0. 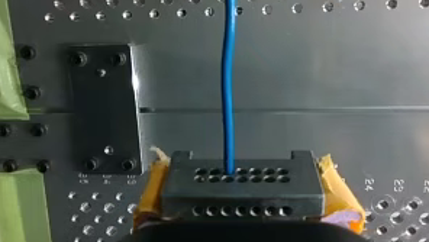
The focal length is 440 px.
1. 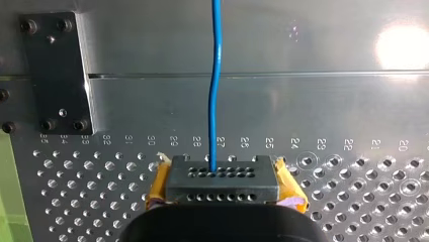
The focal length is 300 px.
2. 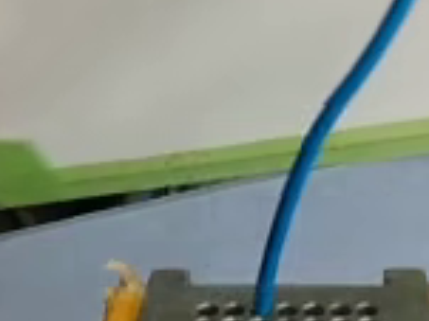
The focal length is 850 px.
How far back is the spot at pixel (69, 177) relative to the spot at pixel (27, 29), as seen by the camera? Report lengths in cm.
7.2 centimetres
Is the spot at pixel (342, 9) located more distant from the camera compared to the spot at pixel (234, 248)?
nope
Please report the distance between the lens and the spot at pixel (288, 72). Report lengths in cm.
37.3 centimetres
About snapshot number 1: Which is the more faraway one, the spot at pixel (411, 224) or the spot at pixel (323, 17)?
the spot at pixel (411, 224)
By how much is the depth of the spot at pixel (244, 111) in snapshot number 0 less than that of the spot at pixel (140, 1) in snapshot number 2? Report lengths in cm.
4.9 centimetres
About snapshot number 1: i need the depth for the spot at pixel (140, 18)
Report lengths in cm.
23.2 centimetres
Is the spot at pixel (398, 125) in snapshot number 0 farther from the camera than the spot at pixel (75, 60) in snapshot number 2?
nope
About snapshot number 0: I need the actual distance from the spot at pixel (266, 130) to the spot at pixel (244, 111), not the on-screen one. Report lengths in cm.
2.2 centimetres
